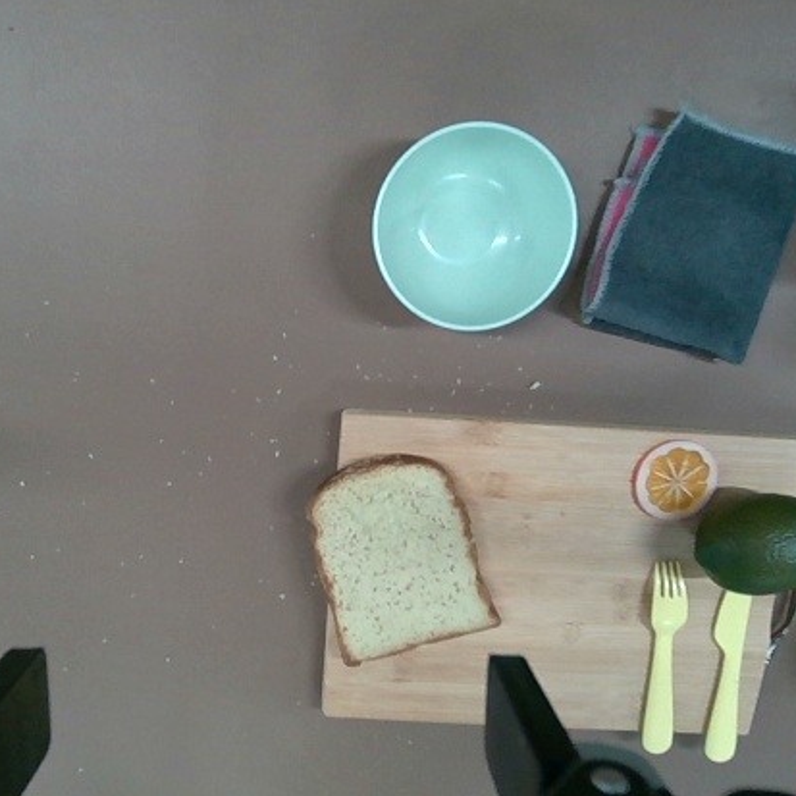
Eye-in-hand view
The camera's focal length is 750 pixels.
The lateral offset of the slice at 388,517 from the gripper fingertips is 5.8cm to the right.
The slice at 388,517 lies ahead of the gripper tips, along the gripper axis, by 33.3cm.
